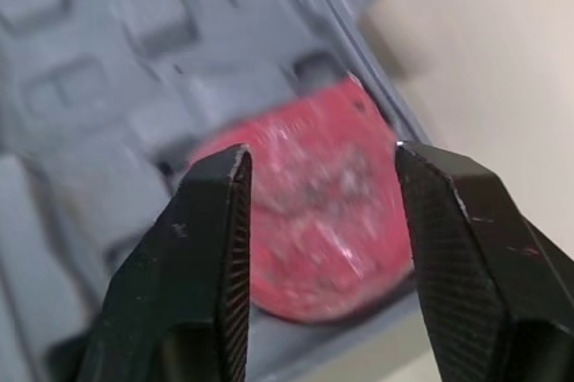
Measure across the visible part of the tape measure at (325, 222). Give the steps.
Physical size ≈ 5.9 cm
Edge pixels: (273, 107), (364, 307)
Apparent size = √((364 − 273)² + (307 − 107)²) = 220 px
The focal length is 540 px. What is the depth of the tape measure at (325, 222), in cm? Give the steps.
Depth = focal length × physical size ÷ apparent size = 540 × 5.9 ÷ 220 = 14.5 cm
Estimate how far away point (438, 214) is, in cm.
7.7
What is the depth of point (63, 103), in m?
0.164
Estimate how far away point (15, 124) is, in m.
0.160
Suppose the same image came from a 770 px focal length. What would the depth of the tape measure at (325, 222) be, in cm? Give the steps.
Depth = focal length × physical size ÷ apparent size = 770 × 5.9 ÷ 220 = 20.6 cm
